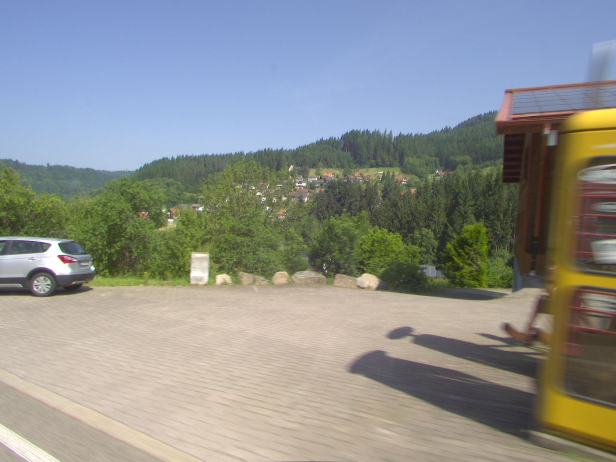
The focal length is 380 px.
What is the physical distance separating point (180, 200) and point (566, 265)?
2486 cm

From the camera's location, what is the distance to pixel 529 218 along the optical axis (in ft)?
49.3

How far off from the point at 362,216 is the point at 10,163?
80.6ft

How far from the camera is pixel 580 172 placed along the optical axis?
269 centimetres

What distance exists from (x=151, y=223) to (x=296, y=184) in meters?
19.2

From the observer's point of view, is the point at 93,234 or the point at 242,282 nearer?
the point at 242,282

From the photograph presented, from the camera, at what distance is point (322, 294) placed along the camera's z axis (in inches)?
463

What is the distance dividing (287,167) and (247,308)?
28.0 meters

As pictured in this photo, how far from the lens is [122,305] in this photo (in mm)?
9076

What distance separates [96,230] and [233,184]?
49.5 feet

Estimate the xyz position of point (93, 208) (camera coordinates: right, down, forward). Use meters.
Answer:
(-13.62, -1.35, 24.00)

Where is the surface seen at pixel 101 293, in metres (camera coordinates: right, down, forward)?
(-6.01, 1.75, 10.97)

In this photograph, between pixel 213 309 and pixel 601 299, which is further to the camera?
pixel 213 309

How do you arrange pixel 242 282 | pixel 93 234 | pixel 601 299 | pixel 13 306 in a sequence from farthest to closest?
1. pixel 93 234
2. pixel 242 282
3. pixel 13 306
4. pixel 601 299

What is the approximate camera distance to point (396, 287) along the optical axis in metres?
18.9

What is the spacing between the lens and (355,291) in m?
12.8

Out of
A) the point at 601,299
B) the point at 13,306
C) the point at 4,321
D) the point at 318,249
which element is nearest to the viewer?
the point at 601,299

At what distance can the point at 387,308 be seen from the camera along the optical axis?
9631 mm

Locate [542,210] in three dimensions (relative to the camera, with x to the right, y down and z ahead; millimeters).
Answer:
(9135, -782, 14750)

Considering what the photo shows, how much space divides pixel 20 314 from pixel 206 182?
27.4 metres

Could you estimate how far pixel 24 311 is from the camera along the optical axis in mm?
8167

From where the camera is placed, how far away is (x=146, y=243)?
2098cm

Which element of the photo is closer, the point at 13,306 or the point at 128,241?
the point at 13,306
